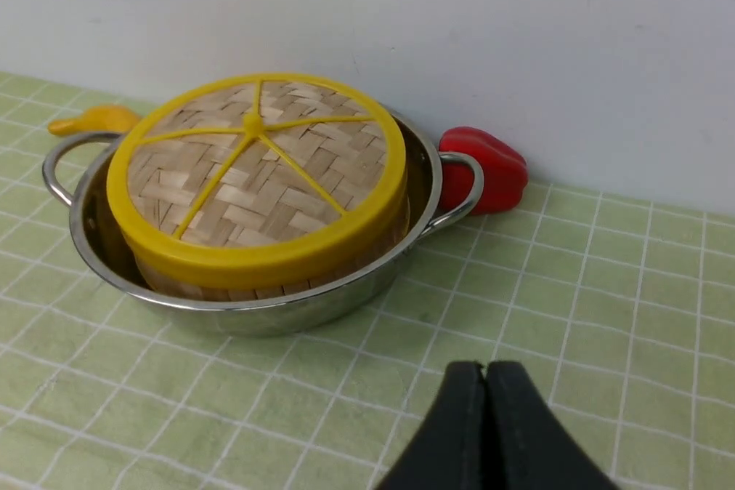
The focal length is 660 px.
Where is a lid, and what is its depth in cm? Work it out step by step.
Position in the image: (256, 179)
Endpoints: (110, 205), (404, 156)
Apparent size = √((404 − 110)² + (205 − 156)²) = 298 px
Real size ≈ 21.4 cm
Depth = focal length × real size ÷ apparent size = 660 × 21.4 ÷ 298 = 47.4 cm
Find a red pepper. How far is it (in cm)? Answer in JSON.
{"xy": [466, 139], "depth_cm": 56.8}
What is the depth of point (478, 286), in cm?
53.8
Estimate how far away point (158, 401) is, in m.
0.451
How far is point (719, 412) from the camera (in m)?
0.458
